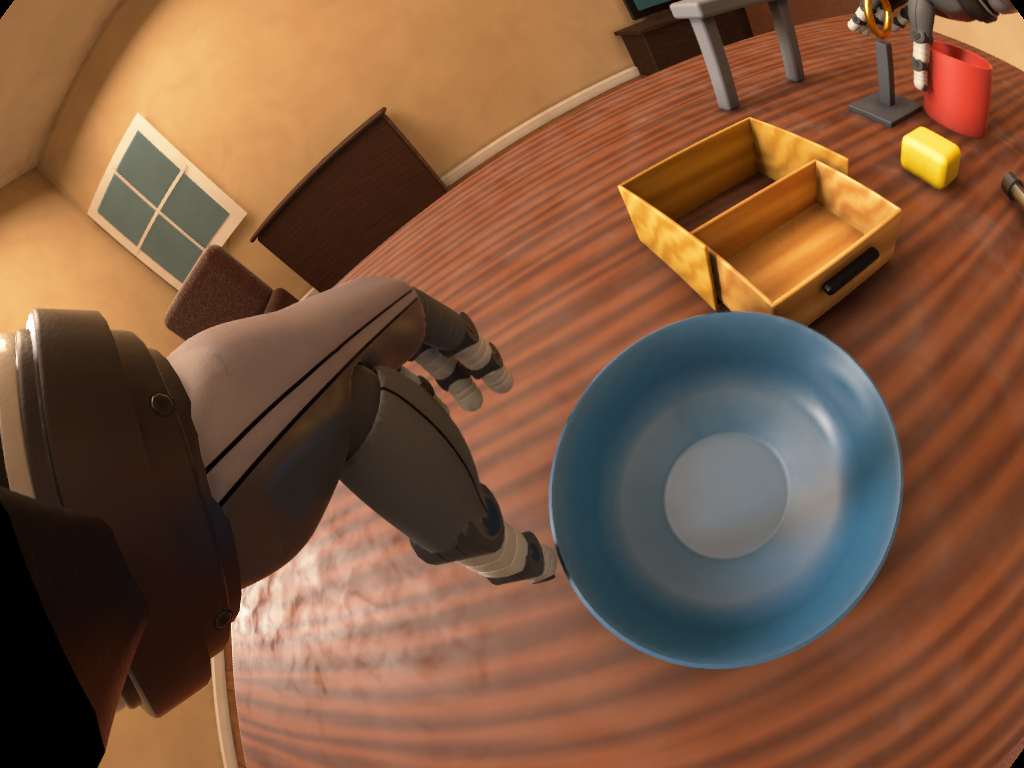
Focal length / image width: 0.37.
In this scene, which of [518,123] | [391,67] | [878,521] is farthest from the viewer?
[518,123]

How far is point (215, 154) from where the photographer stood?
200.0cm

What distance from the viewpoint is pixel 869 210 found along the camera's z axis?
146 millimetres

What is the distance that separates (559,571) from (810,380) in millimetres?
160

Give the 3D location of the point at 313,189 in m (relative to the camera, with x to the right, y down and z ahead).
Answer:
(-1.431, -1.402, 2.225)

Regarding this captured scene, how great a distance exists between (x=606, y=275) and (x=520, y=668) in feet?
0.893

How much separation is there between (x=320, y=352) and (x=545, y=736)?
0.210 meters

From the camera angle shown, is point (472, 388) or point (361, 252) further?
point (361, 252)

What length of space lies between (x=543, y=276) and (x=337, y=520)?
0.282m

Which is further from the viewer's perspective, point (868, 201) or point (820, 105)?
point (820, 105)

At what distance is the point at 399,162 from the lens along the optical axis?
2.293 meters

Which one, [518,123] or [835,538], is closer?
[835,538]

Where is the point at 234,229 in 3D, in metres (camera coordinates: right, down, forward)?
(-2.386, -1.329, 2.459)

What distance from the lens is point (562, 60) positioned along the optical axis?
2283 mm

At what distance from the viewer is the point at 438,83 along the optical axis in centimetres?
224.2

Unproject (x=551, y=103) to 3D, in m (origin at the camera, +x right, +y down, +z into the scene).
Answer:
(0.331, -2.349, 2.561)

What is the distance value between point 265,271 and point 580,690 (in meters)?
3.813

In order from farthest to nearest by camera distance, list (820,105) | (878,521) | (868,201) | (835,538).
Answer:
(820,105) → (868,201) → (835,538) → (878,521)

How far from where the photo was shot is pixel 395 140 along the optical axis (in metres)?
2.167

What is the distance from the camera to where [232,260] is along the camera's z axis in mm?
1906

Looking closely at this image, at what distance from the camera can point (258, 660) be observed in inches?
10.34

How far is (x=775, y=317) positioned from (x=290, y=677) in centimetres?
45.0

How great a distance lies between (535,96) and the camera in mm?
2491
